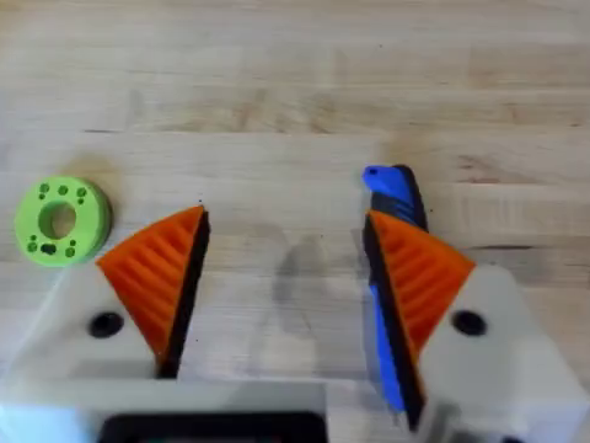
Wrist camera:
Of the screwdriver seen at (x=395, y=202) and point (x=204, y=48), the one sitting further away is point (x=204, y=48).
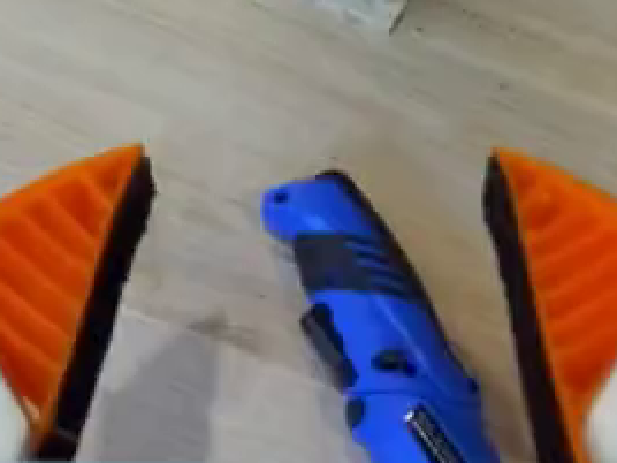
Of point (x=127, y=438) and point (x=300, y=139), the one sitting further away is point (x=300, y=139).
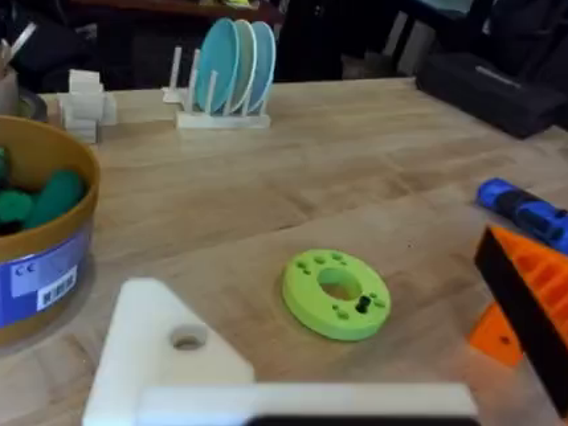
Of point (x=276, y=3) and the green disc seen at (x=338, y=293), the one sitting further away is point (x=276, y=3).
